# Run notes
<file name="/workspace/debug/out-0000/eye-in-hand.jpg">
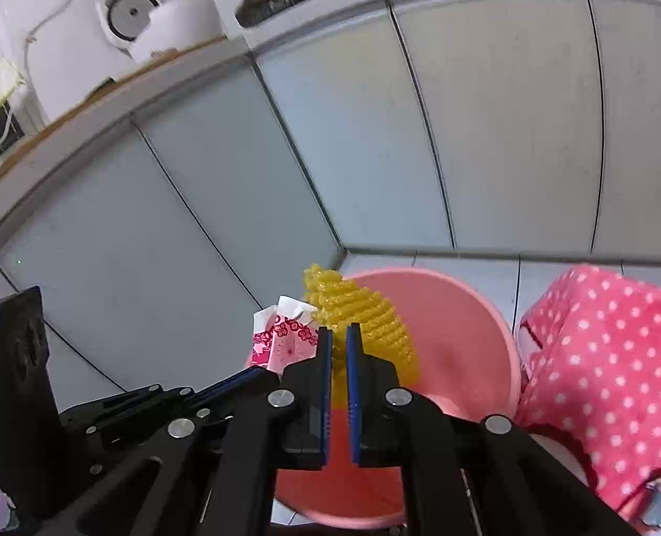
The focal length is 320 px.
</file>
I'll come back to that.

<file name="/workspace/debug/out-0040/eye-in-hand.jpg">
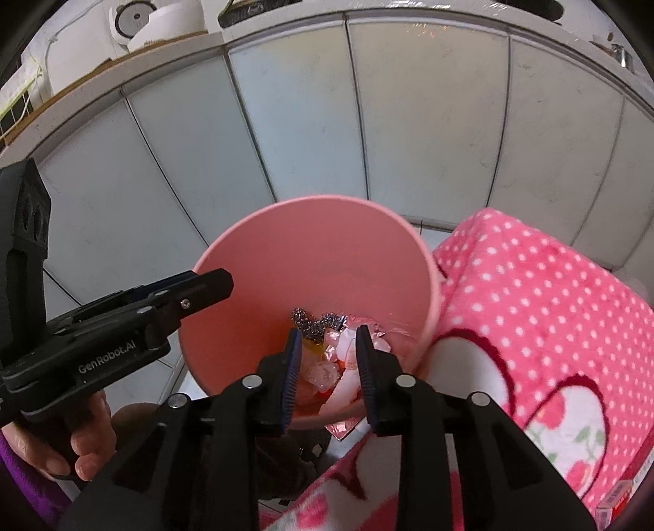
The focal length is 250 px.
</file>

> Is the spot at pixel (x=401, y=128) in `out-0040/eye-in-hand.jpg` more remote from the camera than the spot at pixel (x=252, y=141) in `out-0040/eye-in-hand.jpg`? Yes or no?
no
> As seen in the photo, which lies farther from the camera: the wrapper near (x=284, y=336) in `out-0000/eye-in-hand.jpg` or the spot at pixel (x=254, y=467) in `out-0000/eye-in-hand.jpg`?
the wrapper near (x=284, y=336) in `out-0000/eye-in-hand.jpg`
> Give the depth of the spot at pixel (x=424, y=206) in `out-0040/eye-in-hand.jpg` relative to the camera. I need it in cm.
75.8 centimeters
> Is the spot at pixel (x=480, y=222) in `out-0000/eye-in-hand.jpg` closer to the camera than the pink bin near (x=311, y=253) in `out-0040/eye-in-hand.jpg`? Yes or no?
no
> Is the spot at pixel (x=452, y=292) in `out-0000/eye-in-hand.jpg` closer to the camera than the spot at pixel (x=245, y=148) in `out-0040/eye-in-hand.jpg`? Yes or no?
yes
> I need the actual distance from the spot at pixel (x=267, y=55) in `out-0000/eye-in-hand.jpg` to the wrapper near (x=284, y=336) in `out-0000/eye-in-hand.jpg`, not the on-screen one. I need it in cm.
73.7 centimeters
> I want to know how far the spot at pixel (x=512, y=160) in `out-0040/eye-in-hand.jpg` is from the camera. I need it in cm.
50.5 centimeters
